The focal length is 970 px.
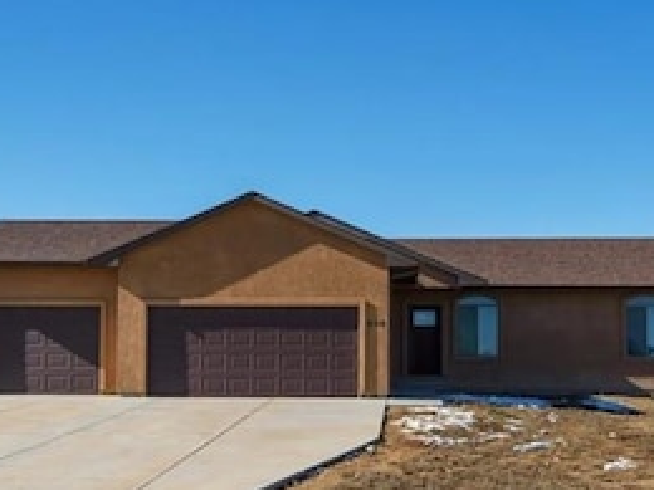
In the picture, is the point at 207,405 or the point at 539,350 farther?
the point at 539,350

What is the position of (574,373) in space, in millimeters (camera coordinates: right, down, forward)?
(6272, 3260, 24277)

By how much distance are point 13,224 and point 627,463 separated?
18370mm

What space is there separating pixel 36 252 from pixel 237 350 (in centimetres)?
588

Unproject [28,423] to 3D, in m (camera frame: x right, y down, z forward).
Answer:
(-4.95, 2.98, 16.14)

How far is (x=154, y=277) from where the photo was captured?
21105 millimetres

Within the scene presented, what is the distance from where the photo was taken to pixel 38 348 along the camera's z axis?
2247 cm

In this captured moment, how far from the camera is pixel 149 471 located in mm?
11626

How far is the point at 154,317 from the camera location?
2102 cm

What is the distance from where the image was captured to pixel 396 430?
15.2 m

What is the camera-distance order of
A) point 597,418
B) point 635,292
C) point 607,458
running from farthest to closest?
point 635,292 > point 597,418 > point 607,458

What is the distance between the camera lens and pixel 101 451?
13.2m

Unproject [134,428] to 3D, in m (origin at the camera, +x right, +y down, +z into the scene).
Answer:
(-3.06, 2.94, 15.42)

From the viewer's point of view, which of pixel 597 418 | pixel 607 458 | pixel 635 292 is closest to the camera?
pixel 607 458

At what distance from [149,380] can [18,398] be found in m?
2.86

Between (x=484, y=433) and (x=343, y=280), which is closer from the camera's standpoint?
(x=484, y=433)

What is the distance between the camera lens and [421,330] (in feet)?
81.9

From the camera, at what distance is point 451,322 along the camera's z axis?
24650mm

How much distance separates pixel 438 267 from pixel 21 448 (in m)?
10.7

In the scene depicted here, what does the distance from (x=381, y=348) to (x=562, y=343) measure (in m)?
6.29

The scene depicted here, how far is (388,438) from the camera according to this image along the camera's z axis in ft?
47.8

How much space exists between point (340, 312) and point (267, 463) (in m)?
8.80

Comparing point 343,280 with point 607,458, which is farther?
point 343,280
